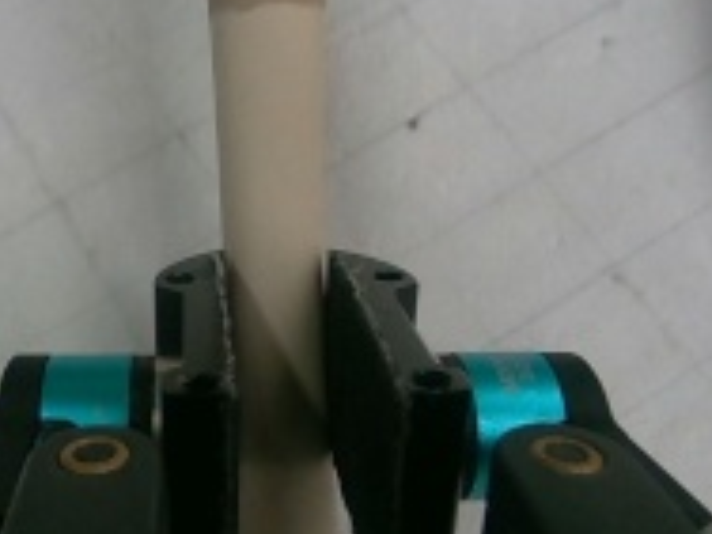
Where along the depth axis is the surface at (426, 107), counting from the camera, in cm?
14.9 cm
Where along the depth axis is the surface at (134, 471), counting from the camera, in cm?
6.2 cm
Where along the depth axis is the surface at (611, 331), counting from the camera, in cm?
13.9 cm
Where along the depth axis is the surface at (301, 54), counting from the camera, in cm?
9.5 cm
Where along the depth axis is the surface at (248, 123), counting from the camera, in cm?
9.5 cm
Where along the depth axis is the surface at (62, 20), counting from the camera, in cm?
14.7 cm
